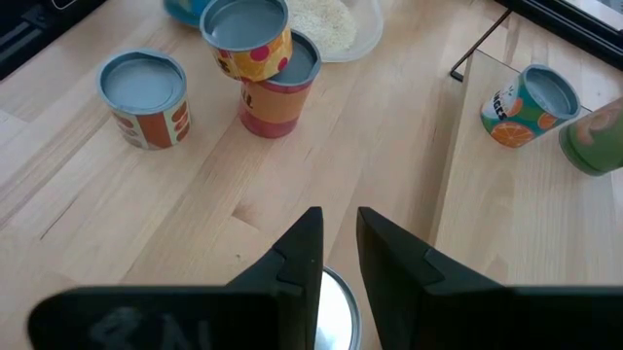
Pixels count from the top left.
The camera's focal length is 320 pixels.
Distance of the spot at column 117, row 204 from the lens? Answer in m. ~0.256 metres
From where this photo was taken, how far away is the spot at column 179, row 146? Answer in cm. ~29.1 centimetres
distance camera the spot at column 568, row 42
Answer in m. ~0.545 metres
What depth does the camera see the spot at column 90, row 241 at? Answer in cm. ~24.1 centimetres
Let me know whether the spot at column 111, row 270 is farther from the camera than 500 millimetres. no
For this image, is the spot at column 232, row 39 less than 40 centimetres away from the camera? yes
